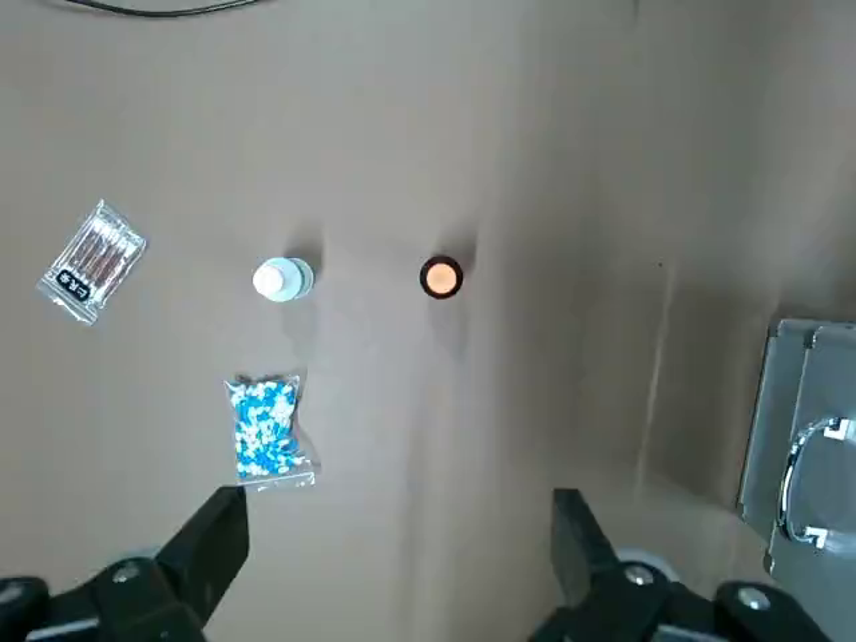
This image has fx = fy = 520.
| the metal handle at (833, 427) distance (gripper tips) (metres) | 0.433 |
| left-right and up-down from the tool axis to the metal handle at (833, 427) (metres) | 0.336 to the right, 0.064 down |
